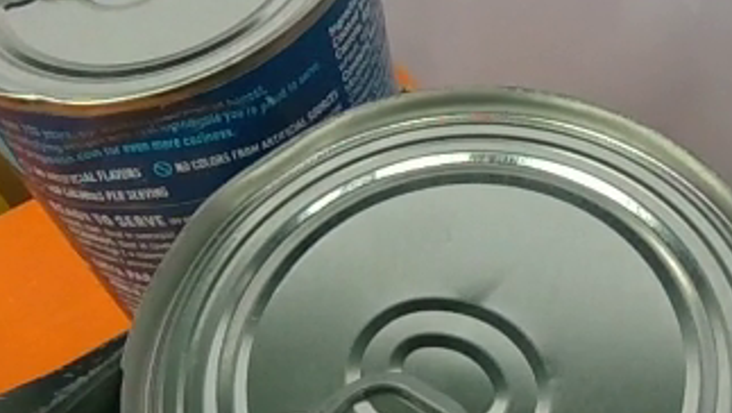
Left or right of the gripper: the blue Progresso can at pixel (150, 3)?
left

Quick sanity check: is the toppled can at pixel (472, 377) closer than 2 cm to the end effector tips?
no

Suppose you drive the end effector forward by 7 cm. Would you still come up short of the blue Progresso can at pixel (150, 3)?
no

